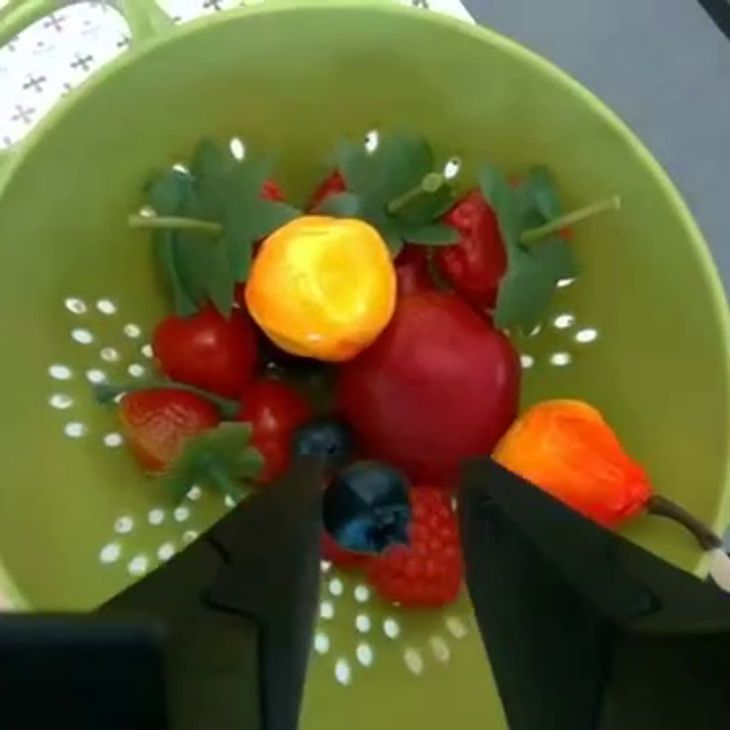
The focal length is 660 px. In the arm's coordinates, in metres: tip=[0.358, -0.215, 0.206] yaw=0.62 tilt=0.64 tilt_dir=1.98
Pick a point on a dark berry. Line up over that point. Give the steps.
Dark berry: pixel (370, 507)
Spot straight below the gripper: (376, 487)
Offset right in the image ~ -0.001 m
Offset up in the image ~ -0.004 m
Image right, in the arm's axes = (cos(yaw), sin(yaw)) = (cos(0.62), sin(0.62)) = (0.814, 0.581)
Image up, in the arm's axes = (-sin(yaw), cos(yaw)) = (-0.581, 0.814)
Move = offset right * image right + offset up * image up = -0.001 * (0.814, 0.581) + (-0.004) * (-0.581, 0.814) = (0.002, -0.004) m
New position = tip + move = (0.358, -0.215) + (0.002, -0.004) = (0.360, -0.219) m
Distance to move = sqrt(0.002**2 + (-0.004)**2) = 0.004 m
Lined up to begin with (within 0.02 m)? 0.004 < 0.02, so yes
